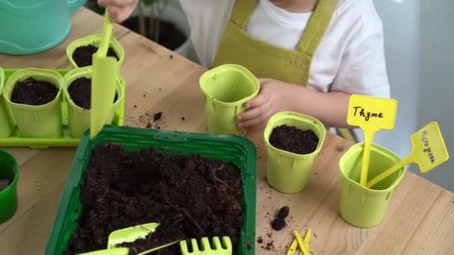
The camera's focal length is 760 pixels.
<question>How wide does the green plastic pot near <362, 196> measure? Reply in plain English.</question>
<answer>Best guess: 6.7 cm.</answer>
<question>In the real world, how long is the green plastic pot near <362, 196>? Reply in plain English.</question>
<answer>close to 10.8 cm</answer>
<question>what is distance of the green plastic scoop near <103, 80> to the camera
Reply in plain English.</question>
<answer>I'd estimate 90.4 cm.</answer>
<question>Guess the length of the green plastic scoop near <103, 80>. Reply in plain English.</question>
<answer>Roughly 15.5 cm at its longest.</answer>
